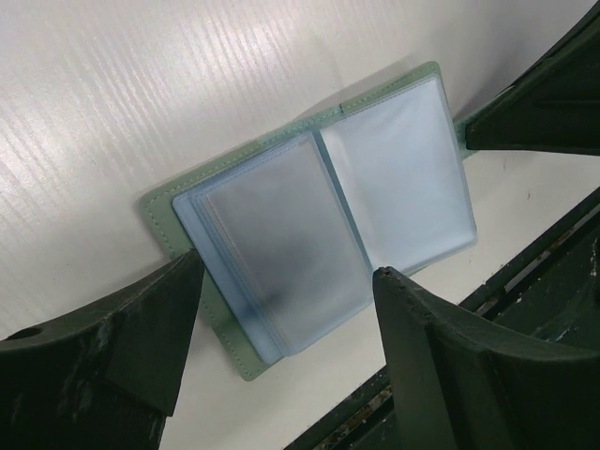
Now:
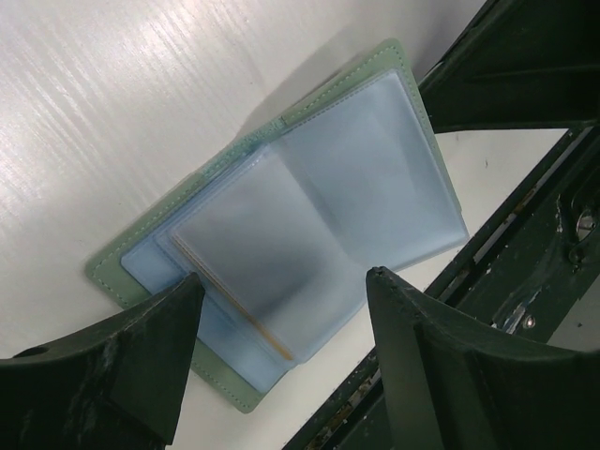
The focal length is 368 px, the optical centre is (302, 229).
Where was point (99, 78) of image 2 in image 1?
[214, 64]
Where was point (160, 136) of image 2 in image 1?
[252, 120]
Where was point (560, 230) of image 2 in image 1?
[593, 273]
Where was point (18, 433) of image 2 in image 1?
on the gripper
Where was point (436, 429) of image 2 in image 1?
on the gripper
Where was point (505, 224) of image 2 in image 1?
[539, 260]
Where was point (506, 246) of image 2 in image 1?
[539, 279]
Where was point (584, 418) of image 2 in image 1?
on the gripper
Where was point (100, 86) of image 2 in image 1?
[214, 70]
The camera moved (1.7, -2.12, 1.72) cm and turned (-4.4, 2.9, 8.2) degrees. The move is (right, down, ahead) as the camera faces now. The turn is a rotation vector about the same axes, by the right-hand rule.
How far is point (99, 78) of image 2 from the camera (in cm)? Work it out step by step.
Match in image 1: (214, 64)
Lens distortion: small
With the camera's turn undone = (214, 64) rotated by (4.4, -2.9, -8.2) degrees = (164, 43)
Shift in x = 164 − 99 = 65 px
Pixels from centre = 164 − 302 = -138 px
Depth = (focal length × move right − pixels from centre × move ahead) ÷ shift = (368 × 1.7 − (-138) × 1.72) ÷ 65 = (625.6 − (-237.36)) ÷ 65 = 862.96 ÷ 65 = 13.3 cm
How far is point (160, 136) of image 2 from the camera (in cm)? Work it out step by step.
Match in image 1: (252, 120)
Lens distortion: small
With the camera's turn undone = (252, 120) rotated by (4.4, -2.9, -8.2) degrees = (214, 97)
Shift in x = 214 − 160 = 54 px
Pixels from centre = 214 − 302 = -88 px
Depth = (focal length × move right − pixels from centre × move ahead) ÷ shift = (368 × 1.7 − (-88) × 1.72) ÷ 54 = (625.6 − (-151.36)) ÷ 54 = 776.96 ÷ 54 = 14.4 cm
